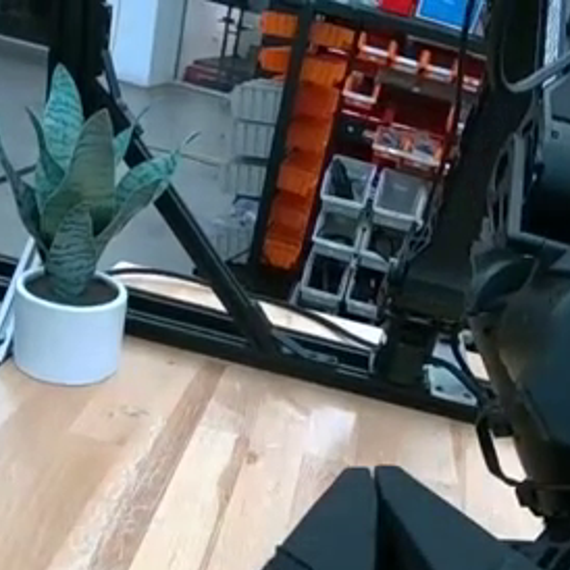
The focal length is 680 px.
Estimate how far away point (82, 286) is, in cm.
59.0
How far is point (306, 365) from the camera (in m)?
0.697
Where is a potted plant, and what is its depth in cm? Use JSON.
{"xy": [80, 204], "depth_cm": 52.9}
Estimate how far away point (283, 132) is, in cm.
248.8
